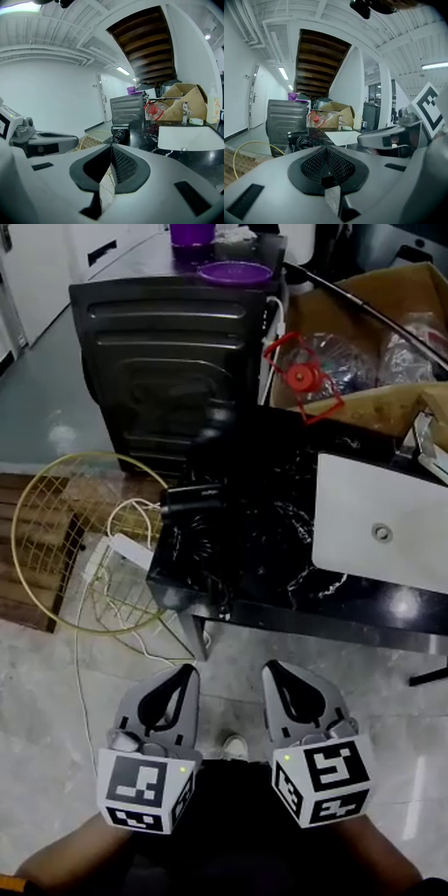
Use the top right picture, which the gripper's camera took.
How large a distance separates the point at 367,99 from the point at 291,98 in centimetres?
373.9

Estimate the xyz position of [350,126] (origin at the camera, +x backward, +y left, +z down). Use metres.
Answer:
(-0.929, -0.216, 0.201)

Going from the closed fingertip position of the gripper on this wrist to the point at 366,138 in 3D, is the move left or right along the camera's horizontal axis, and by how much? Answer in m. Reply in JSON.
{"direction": "right", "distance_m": 0.066}

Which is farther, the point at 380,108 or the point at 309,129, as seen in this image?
the point at 380,108

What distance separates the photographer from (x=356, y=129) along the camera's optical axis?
2.906 feet

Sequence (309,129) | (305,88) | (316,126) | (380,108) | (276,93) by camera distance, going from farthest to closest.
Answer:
(276,93) > (305,88) > (380,108) > (316,126) > (309,129)

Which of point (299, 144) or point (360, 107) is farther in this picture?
point (360, 107)

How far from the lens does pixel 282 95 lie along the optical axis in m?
3.744

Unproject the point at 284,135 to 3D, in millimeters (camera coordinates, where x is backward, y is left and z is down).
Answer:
(-661, 645, 304)

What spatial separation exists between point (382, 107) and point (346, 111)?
1.369 metres

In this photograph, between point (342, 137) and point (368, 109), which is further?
point (368, 109)

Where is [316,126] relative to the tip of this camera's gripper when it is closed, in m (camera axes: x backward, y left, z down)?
(-0.611, 0.217, 0.116)

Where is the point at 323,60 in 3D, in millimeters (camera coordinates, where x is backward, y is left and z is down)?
(-1586, 299, -1493)

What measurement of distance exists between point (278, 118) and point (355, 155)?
897 millimetres

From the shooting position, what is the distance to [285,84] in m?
3.732

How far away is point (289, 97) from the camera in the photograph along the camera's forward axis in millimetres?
941

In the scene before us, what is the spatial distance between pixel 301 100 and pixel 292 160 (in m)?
0.791

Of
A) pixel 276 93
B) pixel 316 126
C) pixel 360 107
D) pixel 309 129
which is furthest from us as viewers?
pixel 276 93

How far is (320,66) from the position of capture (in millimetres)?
1774

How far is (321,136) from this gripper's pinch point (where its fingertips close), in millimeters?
426

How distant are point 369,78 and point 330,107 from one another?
9.476 ft

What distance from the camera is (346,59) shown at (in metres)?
1.800

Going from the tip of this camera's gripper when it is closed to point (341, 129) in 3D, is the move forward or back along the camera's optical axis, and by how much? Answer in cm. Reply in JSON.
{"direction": "forward", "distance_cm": 68.4}

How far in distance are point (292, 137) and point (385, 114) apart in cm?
196.9

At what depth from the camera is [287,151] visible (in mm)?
230

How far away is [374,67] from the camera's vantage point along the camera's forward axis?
7.392 ft

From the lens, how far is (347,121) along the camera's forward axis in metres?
0.884
